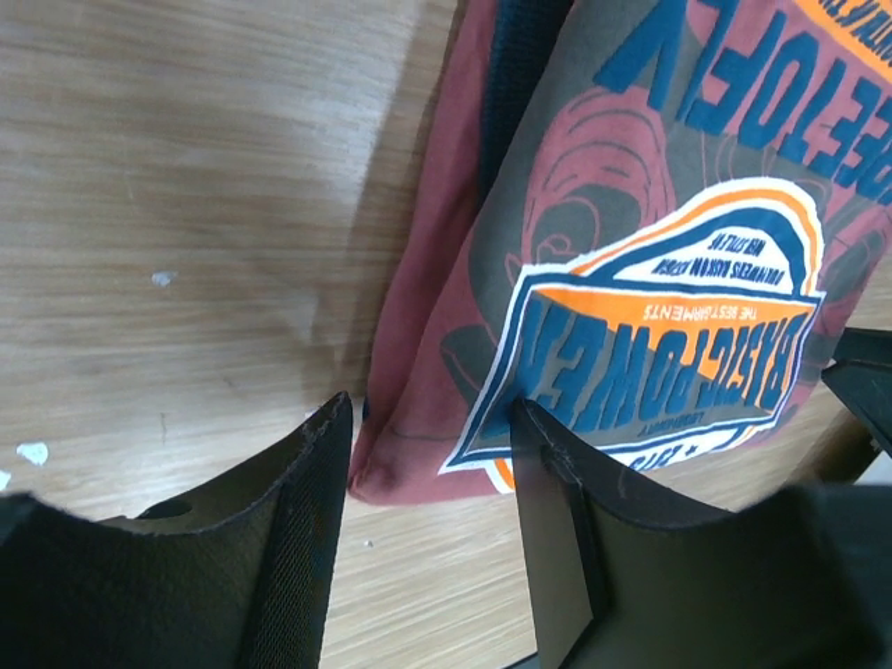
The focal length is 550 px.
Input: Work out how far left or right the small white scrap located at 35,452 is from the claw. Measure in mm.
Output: Left: 90 millimeters.
